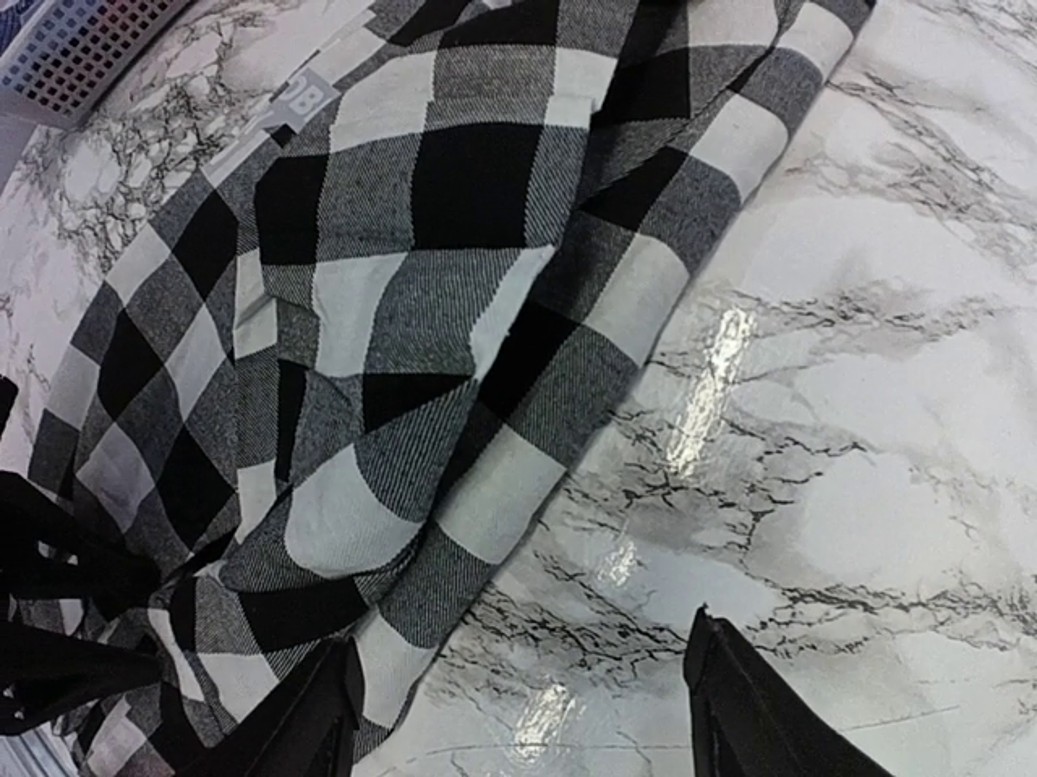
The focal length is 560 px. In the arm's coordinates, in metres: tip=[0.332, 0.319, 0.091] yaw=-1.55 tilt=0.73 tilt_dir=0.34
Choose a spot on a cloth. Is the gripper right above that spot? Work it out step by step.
Cloth: at (332, 379)
Where the gripper would land: (576, 602)
Gap right in the image ≈ -0.066 m
Gap up in the image ≈ 0.068 m
Image right, in the arm's axes = (cos(yaw), sin(yaw)) = (cos(-1.55), sin(-1.55)) = (0.021, -1.000)
Image up, in the arm's axes = (-sin(yaw), cos(yaw)) = (1.000, 0.021)
Move = gap right · image right + gap up · image up = -0.066 · (0.021, -1.000) + 0.068 · (1.000, 0.021) = (0.067, 0.067) m
New position = tip + move = (0.332, 0.319) + (0.067, 0.067) = (0.399, 0.386) m
Distance to move = √(0.067² + 0.067²) = 0.095 m
Lined up (within 0.02 m)? 0.095 ≥ 0.02, so no
